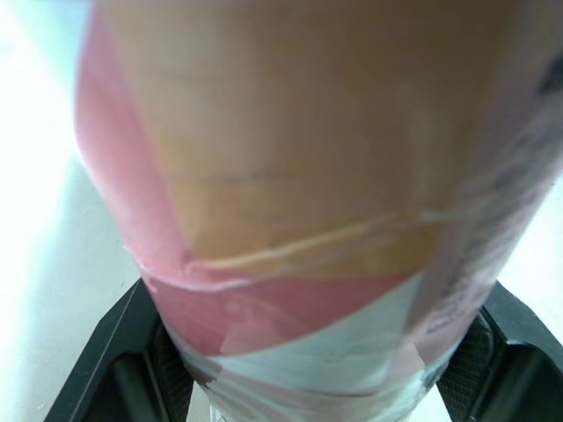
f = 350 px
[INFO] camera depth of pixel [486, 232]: 2.2 inches
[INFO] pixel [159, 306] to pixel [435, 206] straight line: 2.0 inches
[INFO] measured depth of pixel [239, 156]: 1.8 inches
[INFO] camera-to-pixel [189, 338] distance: 2.4 inches
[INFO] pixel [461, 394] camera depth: 2.7 inches
